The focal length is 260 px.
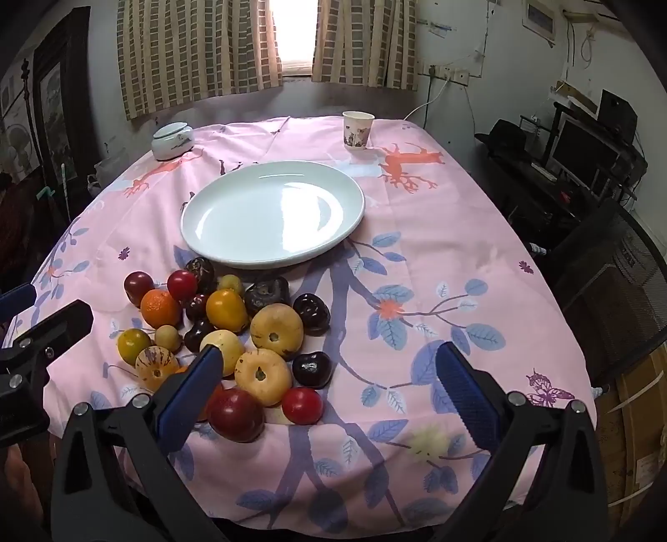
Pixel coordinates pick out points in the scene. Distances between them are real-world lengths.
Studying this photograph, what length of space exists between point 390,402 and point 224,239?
273 mm

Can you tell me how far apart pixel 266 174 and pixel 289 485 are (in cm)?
43.1

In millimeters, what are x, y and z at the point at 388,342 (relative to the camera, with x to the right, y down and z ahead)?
(53, 63, 225)

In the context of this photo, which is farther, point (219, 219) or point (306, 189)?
point (306, 189)

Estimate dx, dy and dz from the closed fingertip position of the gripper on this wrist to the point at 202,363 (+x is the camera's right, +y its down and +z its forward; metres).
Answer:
(-0.051, -0.001, -0.042)

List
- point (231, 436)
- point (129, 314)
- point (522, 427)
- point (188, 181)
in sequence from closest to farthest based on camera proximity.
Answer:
point (522, 427)
point (231, 436)
point (129, 314)
point (188, 181)

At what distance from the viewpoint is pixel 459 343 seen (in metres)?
0.219

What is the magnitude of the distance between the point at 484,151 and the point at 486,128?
142 mm

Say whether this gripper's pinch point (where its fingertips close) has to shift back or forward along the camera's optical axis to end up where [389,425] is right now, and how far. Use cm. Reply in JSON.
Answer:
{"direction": "forward", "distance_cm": 3.0}

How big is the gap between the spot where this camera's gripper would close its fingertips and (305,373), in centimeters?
7.5

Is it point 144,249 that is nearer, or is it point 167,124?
point 144,249

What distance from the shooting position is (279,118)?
717mm

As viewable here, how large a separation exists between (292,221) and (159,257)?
198 mm

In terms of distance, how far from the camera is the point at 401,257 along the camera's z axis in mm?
302

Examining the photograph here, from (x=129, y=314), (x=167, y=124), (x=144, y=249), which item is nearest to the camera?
(x=129, y=314)

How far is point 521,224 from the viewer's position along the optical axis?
0.842m

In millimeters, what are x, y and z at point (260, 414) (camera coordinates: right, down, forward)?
(-49, 100, 157)

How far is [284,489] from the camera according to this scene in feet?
0.388

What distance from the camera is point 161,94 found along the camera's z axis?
0.863m

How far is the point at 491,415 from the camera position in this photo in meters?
0.058

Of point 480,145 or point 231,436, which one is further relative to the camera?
point 480,145

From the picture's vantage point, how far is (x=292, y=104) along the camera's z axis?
3.470 ft

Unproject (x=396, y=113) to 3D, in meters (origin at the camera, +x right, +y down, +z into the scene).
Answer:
(0.328, -0.794, 1.070)

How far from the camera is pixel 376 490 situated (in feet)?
0.418

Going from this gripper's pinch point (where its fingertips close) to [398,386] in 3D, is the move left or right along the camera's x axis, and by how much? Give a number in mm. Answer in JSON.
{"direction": "right", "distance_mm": 56}

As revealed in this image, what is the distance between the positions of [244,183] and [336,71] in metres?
0.883

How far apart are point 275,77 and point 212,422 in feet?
4.247
